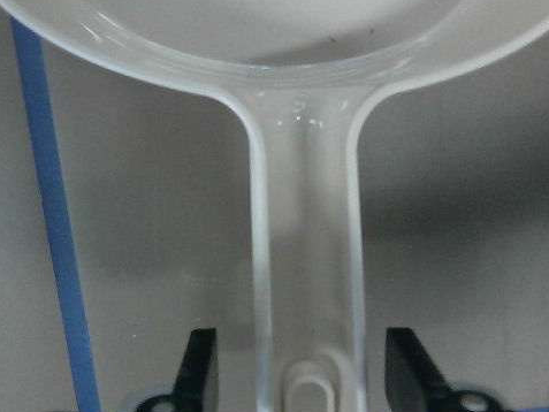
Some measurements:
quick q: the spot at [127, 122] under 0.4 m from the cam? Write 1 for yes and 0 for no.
1
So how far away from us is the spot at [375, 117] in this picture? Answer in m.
~0.223 m
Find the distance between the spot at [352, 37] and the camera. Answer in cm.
~21.3 cm
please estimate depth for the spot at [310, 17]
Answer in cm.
~21.1 cm
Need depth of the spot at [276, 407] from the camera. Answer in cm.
~15.6 cm
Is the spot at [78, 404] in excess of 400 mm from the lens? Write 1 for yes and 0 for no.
0
